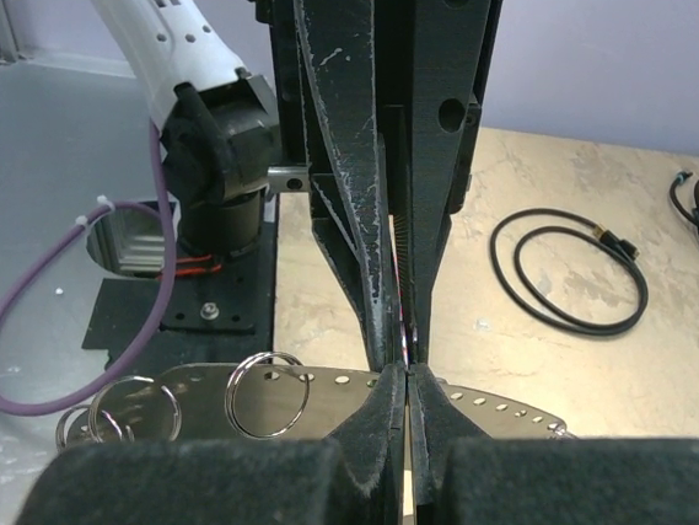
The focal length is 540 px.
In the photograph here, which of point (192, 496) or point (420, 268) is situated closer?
point (192, 496)

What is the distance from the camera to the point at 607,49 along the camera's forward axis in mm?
663

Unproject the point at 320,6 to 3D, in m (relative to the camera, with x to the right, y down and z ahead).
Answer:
(-0.007, -0.067, 0.141)

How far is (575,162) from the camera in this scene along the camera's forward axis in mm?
682

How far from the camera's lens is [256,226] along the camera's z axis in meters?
0.46

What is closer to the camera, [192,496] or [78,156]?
[192,496]

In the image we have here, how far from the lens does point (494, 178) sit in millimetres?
628

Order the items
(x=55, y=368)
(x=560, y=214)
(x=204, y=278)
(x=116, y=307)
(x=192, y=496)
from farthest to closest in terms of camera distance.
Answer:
(x=560, y=214)
(x=204, y=278)
(x=116, y=307)
(x=55, y=368)
(x=192, y=496)

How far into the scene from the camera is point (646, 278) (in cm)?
54.2

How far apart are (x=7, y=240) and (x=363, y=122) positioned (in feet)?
1.33

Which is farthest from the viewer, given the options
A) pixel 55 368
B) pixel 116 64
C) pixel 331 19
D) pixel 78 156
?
pixel 116 64

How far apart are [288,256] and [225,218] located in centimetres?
8.0

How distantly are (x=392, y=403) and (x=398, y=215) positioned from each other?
7.5cm

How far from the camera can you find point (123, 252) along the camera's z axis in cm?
45.8

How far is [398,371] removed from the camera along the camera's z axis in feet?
0.42

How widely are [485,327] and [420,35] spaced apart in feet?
1.17

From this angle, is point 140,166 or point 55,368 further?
point 140,166

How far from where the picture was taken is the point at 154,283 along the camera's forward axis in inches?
17.31

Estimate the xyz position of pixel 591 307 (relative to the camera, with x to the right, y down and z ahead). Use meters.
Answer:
(0.238, 0.045, 0.500)

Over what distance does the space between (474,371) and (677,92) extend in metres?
0.57

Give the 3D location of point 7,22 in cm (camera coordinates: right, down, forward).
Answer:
(-35.9, -25.4, 61.0)

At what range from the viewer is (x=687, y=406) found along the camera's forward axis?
1.420 feet

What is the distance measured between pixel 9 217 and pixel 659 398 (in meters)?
0.57
